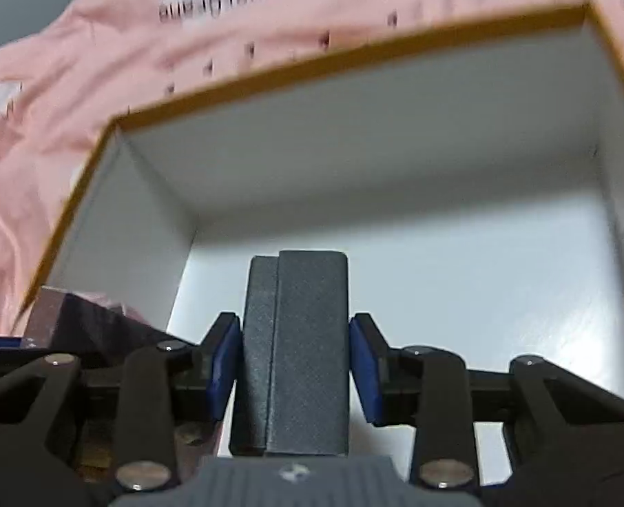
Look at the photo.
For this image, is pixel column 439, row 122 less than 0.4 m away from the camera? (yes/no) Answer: yes
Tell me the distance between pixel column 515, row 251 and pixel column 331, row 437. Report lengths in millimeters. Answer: 195 mm
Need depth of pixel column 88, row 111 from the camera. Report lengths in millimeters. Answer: 485 mm
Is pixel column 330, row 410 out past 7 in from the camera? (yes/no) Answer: no
